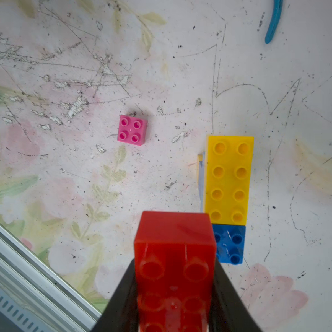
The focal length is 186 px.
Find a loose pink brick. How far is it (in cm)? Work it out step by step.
Position in the image: (132, 130)
Endpoints: (118, 128), (146, 132)
Apparent size = √((146 - 118)² + (132 - 128)²) = 28 px
Physical size ≈ 3.5 cm
Depth = focal length · physical size / apparent size = 186 · 3.5 / 28 = 23.2 cm
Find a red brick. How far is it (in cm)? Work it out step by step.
Position in the image: (174, 241)
Endpoints: (135, 271), (213, 271)
Apparent size = 213 - 135 = 78 px
Physical size ≈ 3.1 cm
Depth = focal length · physical size / apparent size = 186 · 3.1 / 78 = 7.4 cm
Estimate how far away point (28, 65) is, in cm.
24.9
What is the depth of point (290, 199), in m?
0.253
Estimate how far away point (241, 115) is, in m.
0.238
